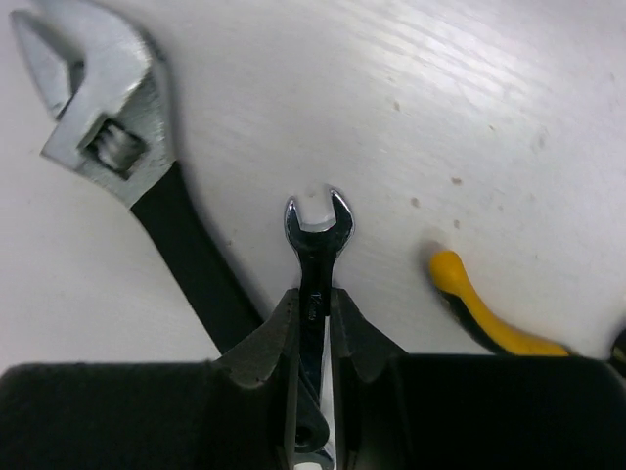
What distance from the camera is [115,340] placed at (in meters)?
0.157

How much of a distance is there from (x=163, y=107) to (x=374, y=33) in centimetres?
6.6

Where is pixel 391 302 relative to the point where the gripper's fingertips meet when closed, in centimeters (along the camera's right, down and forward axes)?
(3.1, 0.2, 0.1)

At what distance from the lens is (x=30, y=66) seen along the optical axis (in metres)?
0.113

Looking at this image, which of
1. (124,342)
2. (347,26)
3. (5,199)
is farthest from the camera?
(124,342)

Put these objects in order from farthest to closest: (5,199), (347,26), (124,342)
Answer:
(124,342)
(5,199)
(347,26)

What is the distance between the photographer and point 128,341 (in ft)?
0.516

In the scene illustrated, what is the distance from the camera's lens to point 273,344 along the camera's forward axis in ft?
0.297

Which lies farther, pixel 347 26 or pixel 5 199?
pixel 5 199

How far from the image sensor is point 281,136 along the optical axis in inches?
4.88

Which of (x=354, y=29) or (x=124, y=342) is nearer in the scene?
(x=354, y=29)

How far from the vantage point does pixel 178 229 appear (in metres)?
0.132

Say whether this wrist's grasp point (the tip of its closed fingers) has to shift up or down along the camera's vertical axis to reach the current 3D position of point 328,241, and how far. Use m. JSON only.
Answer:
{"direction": "up", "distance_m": 0.022}

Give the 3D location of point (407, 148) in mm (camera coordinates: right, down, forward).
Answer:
(29, -29, 125)

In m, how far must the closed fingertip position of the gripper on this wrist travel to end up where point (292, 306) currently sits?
0.027

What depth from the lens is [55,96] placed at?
0.113m

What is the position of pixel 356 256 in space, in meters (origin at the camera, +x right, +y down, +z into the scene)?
(0.014, 0.007, 0.141)

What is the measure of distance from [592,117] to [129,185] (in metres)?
0.151

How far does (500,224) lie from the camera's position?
0.136 m

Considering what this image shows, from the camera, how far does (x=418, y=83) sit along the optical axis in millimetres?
117

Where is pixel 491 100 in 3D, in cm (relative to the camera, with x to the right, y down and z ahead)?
(5.4, -4.3, 11.9)

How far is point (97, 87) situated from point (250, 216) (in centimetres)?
6.0

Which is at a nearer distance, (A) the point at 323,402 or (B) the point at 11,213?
(B) the point at 11,213

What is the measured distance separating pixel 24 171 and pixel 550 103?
6.83 inches

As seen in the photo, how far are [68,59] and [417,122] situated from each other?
105mm

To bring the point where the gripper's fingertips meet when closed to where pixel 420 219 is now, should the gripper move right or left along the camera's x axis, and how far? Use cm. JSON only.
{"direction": "right", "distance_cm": 3.8}

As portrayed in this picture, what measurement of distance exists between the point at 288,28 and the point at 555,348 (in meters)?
0.153
